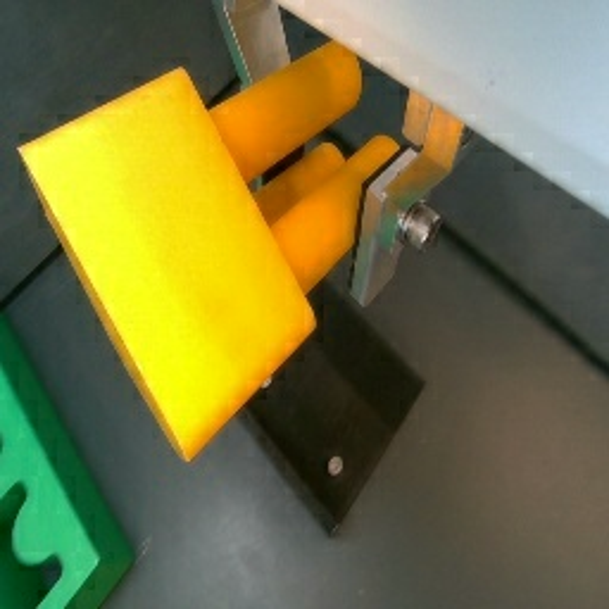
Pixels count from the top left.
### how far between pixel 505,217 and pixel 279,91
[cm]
Roughly 27.3 centimetres.

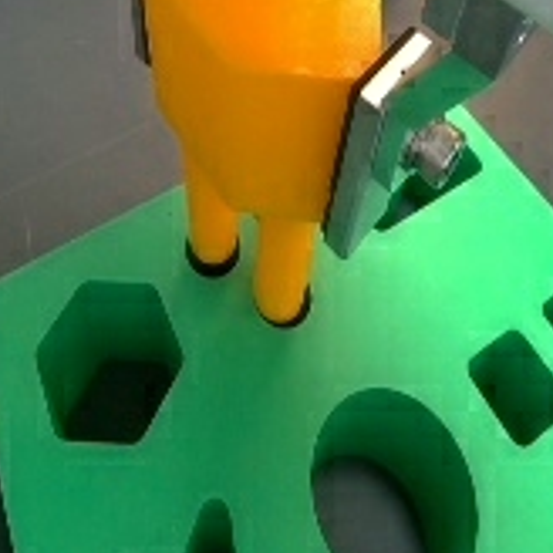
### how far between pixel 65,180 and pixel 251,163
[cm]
Roughly 19.1 centimetres.

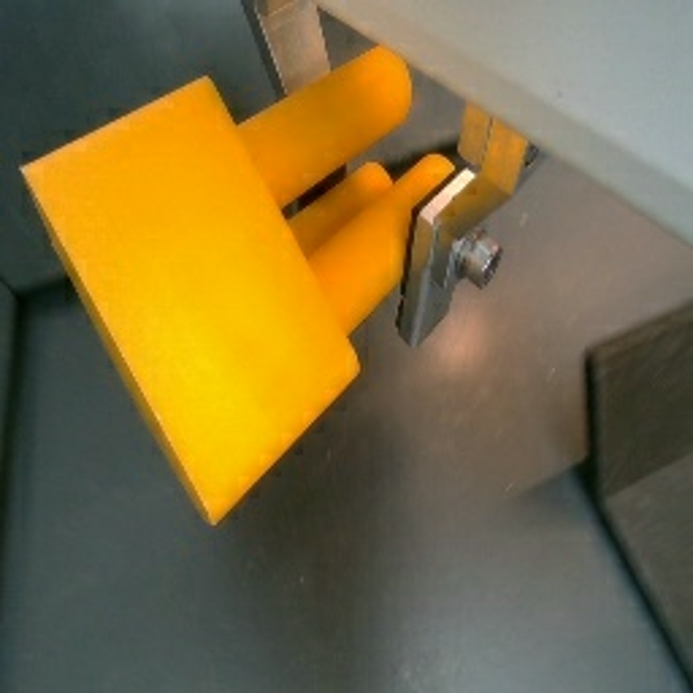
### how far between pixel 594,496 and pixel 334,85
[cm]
Roughly 13.6 centimetres.

